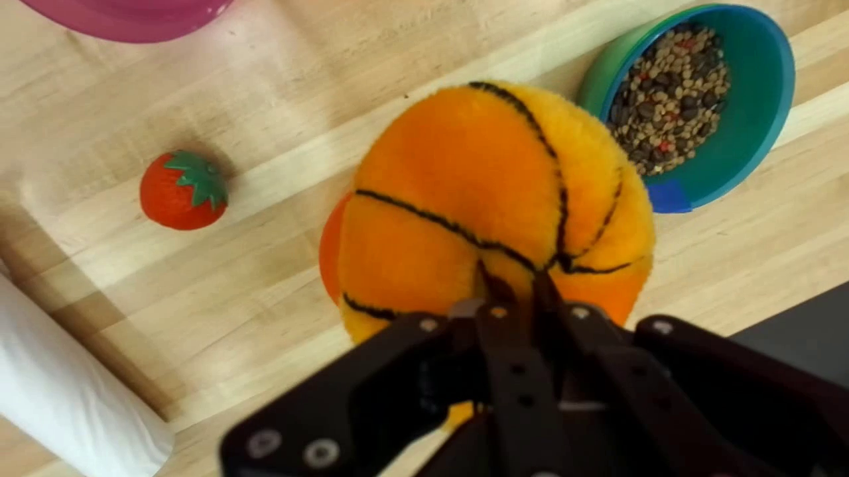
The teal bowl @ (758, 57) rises fifty-three millimetres from the tabletop.
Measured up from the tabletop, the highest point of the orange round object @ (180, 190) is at forty-three millimetres.
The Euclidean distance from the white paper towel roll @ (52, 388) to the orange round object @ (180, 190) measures one hundred fifty millimetres.
